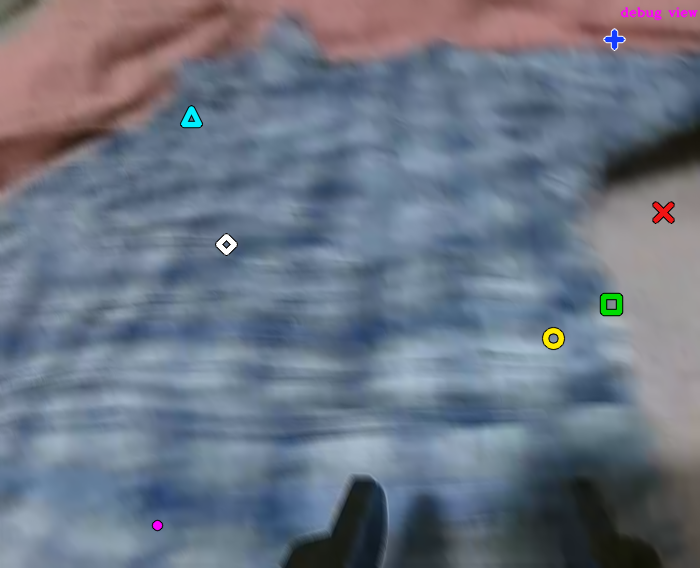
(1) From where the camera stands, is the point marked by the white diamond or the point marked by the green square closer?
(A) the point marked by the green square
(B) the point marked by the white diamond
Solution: A
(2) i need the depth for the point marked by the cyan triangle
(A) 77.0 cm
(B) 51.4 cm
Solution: B
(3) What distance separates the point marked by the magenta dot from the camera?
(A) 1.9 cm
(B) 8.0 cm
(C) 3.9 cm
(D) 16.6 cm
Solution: D
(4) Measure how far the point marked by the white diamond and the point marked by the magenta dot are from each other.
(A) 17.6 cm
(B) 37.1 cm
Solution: A
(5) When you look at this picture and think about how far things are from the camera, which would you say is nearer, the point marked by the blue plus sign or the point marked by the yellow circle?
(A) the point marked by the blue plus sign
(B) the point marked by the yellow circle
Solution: B
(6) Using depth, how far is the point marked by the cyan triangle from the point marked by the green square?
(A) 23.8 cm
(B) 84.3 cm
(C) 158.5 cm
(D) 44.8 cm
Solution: D
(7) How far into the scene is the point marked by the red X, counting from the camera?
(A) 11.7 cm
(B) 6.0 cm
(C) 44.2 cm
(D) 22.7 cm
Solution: D
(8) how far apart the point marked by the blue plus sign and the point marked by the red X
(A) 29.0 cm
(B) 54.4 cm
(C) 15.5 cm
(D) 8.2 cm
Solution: A
